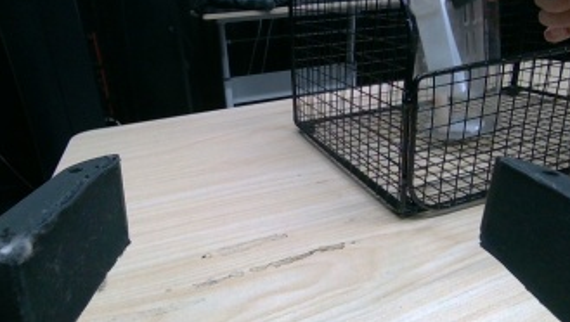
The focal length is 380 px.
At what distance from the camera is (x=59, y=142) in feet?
4.777

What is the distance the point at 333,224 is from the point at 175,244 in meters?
0.109

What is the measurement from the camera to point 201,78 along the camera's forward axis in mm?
2079

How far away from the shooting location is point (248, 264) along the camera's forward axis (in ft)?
0.763

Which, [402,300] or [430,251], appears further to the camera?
[430,251]

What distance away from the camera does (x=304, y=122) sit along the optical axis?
1.453ft

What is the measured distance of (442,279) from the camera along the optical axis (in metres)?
0.211

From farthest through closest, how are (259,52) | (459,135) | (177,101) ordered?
(259,52) > (177,101) > (459,135)

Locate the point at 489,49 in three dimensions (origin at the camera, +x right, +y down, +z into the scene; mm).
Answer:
(169, -93, 313)

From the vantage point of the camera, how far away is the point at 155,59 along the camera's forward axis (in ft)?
5.286

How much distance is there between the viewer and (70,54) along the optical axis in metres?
1.354

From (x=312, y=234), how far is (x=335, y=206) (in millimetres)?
39

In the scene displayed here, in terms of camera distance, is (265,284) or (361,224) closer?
(265,284)

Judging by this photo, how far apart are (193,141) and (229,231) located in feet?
0.649

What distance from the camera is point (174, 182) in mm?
341

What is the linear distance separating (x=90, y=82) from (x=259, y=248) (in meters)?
1.437

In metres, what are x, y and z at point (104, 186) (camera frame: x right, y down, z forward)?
(-0.038, 0.005, 0.078)

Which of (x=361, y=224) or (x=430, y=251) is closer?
(x=430, y=251)

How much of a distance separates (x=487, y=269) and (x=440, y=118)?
165 mm

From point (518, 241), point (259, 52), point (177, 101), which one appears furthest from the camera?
point (259, 52)

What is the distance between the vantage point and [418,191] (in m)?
0.296

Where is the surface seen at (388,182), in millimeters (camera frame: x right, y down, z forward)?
(84, 17, 308)

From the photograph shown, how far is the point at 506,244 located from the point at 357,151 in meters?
0.289
